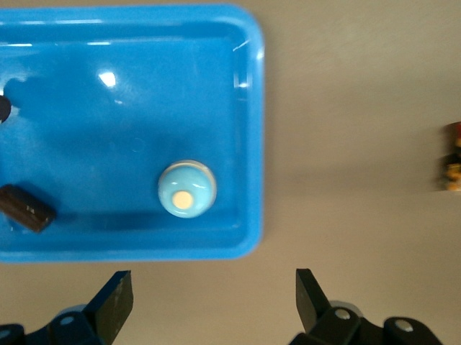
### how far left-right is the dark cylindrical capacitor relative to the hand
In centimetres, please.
Approximately 21.7 centimetres to the left.

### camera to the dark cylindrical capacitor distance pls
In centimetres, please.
Maybe 31.0 centimetres.

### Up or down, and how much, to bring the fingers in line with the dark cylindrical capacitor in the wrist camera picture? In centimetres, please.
Roughly 0.5 centimetres up.

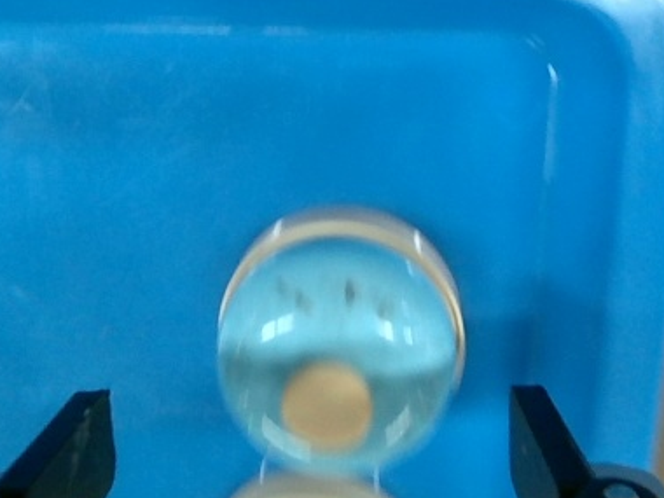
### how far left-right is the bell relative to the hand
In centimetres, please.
Approximately 0.8 centimetres to the right.

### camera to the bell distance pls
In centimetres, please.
Maybe 14.7 centimetres.

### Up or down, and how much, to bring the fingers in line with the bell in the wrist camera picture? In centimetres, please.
Roughly 2.2 centimetres up.

